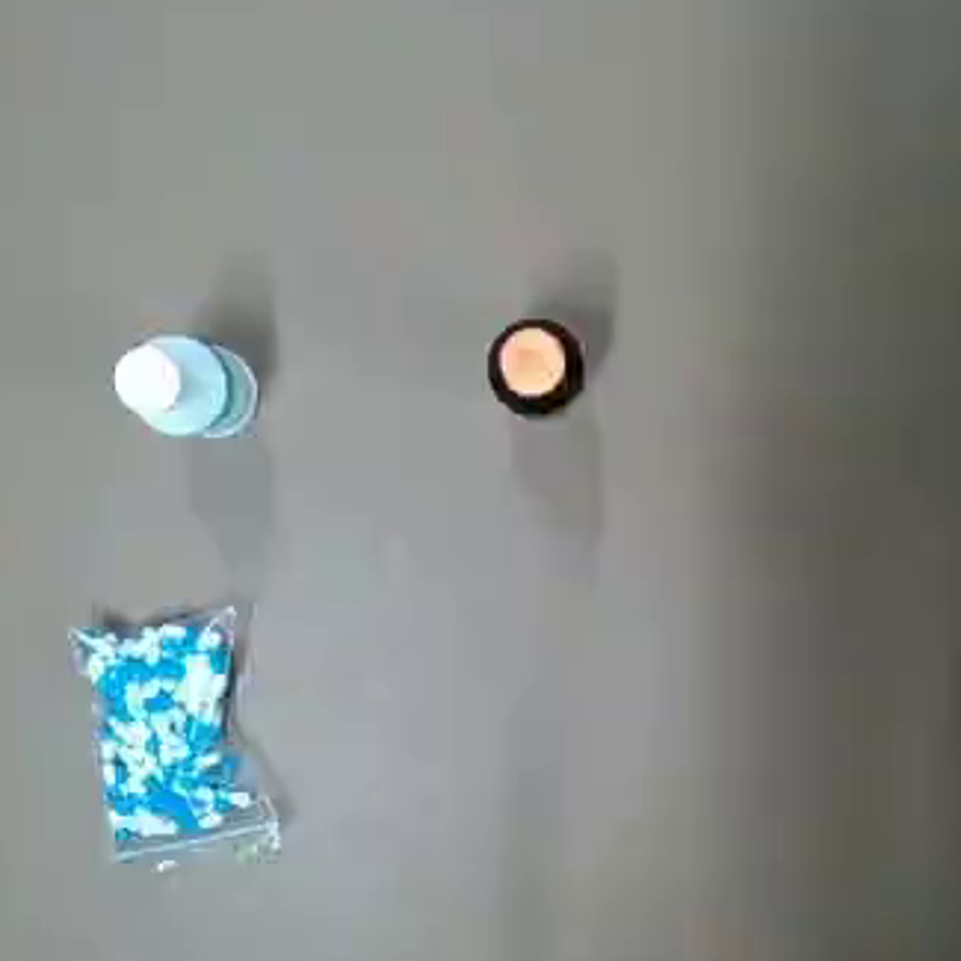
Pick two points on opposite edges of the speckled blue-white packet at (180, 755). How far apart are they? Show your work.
Real size ≈ 12.9 cm
Edges: (156, 622), (197, 849)
Size in the image = √((197 - 156)² + (849 - 622)²) = 231 px
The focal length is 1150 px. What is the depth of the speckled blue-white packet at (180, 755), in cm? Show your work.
Distance = focal length × real size / size in the image = 1150 × 12.9 / 231 = 64.2 cm
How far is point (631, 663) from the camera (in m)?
0.627
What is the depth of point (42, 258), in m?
0.592
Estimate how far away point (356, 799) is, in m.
0.639
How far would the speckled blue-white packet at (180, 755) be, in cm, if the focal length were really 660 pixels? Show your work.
Distance = focal length × real size / size in the image = 660 × 12.9 / 231 = 36.9 cm
